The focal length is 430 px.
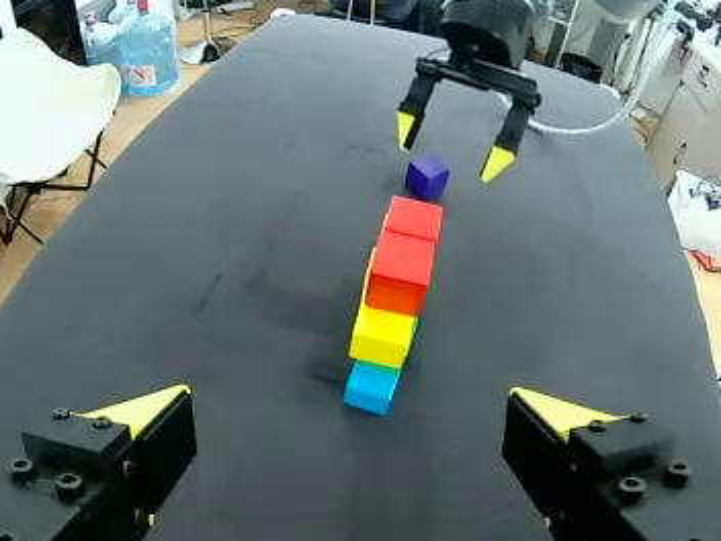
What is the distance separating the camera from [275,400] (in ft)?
0.95

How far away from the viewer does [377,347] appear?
0.23m

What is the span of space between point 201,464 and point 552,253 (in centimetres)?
36.4

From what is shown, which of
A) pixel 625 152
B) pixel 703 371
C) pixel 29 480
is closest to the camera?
pixel 29 480

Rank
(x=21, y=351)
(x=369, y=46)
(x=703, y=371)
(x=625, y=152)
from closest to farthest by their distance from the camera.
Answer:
(x=21, y=351) → (x=703, y=371) → (x=625, y=152) → (x=369, y=46)

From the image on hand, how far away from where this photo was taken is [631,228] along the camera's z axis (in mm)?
447

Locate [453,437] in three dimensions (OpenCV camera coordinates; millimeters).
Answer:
(66, 118, 284)

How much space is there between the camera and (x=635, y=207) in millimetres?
472

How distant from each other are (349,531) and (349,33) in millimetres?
741

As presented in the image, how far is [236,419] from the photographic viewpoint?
275 mm

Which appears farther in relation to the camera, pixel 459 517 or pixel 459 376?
pixel 459 376

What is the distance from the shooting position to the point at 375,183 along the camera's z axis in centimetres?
43.9

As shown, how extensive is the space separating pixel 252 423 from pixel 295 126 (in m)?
0.35

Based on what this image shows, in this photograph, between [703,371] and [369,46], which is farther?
[369,46]

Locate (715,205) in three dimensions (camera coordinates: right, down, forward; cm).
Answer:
(166.1, -25.7, 148.8)

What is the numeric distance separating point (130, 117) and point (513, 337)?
1.97m

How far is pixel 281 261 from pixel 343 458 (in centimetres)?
17.2

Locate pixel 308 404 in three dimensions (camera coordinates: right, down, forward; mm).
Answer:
(-36, 94, 290)

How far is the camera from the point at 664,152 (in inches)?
68.67

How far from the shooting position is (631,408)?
303 millimetres

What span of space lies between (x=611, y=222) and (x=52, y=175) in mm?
1227

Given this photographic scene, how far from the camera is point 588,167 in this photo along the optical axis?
0.51m

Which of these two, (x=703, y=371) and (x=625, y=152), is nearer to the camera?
(x=703, y=371)
